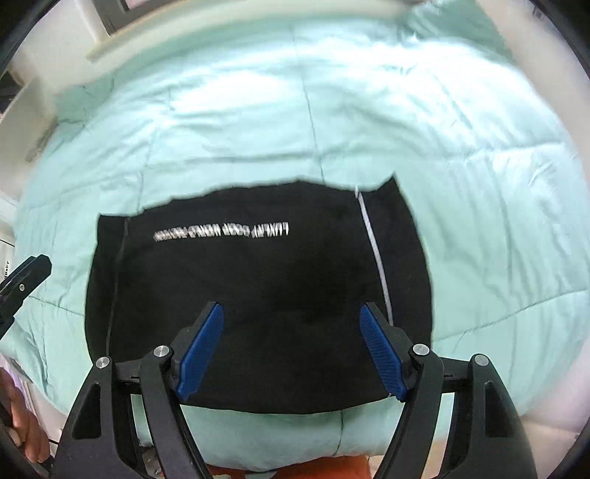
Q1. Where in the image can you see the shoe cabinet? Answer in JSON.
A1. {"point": null}

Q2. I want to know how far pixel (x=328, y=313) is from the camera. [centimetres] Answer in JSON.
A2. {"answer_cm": 27.2}

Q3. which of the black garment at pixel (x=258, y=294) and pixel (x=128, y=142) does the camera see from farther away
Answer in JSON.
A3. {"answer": "pixel (x=128, y=142)"}

